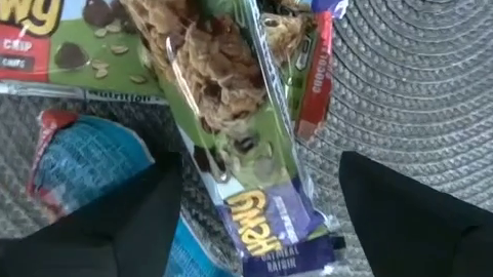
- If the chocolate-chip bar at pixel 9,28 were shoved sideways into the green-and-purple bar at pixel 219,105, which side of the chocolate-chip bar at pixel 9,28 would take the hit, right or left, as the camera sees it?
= right
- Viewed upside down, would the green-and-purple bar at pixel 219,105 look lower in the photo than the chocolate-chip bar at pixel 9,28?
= no
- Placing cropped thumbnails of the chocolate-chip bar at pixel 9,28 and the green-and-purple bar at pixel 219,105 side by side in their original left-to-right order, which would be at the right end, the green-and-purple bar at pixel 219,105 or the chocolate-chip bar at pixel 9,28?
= the green-and-purple bar
